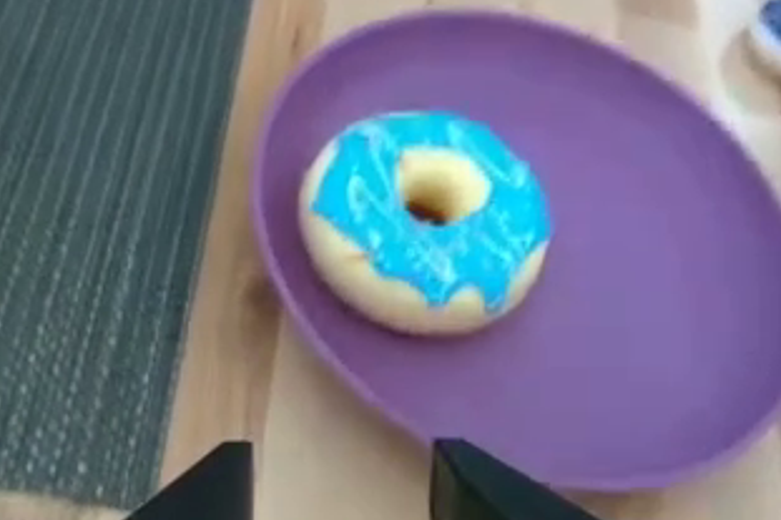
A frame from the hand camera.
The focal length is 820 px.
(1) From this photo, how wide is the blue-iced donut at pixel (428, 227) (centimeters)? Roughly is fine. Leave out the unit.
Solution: 8
